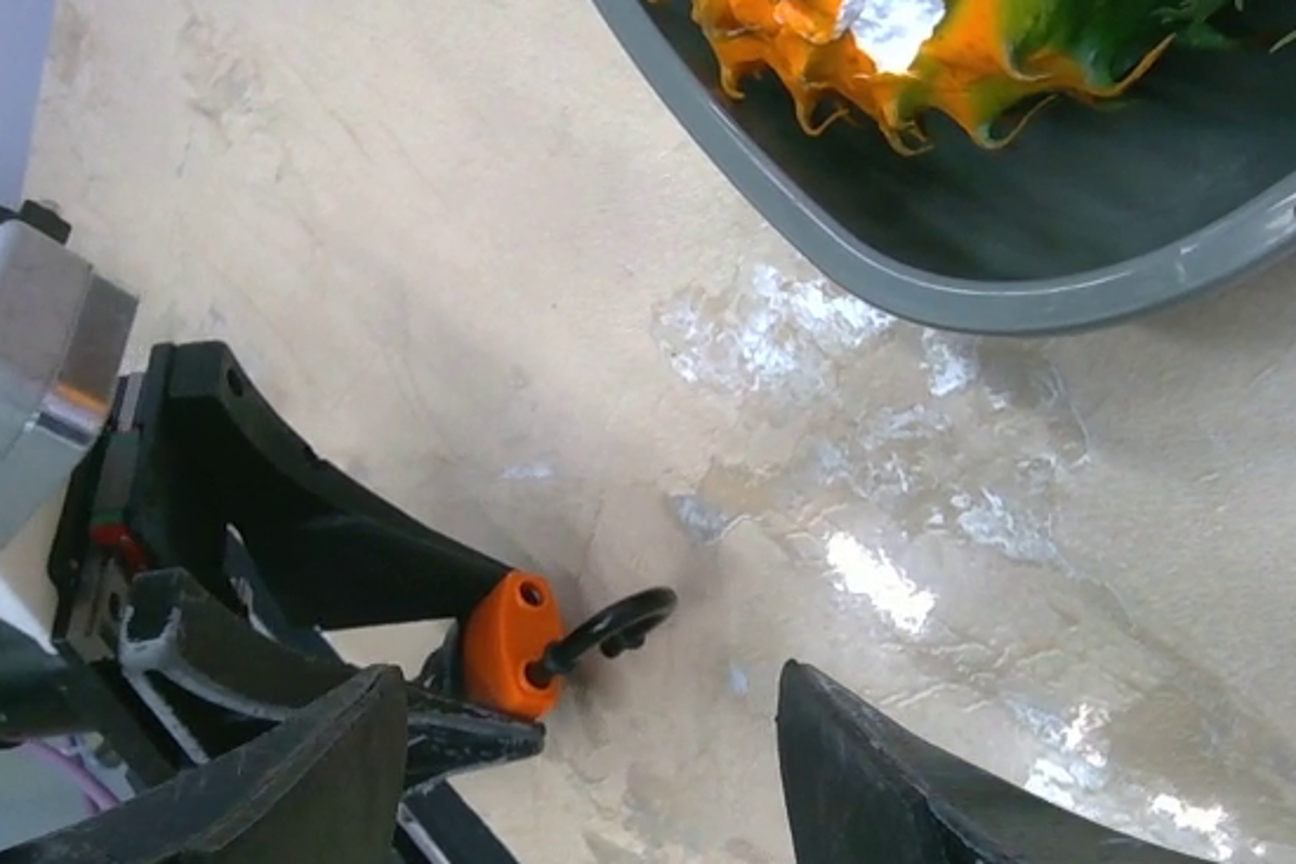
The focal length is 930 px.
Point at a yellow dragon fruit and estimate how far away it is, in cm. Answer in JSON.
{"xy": [898, 57], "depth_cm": 15.6}
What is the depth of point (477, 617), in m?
0.275
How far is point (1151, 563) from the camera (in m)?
0.195
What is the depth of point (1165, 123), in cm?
18.9
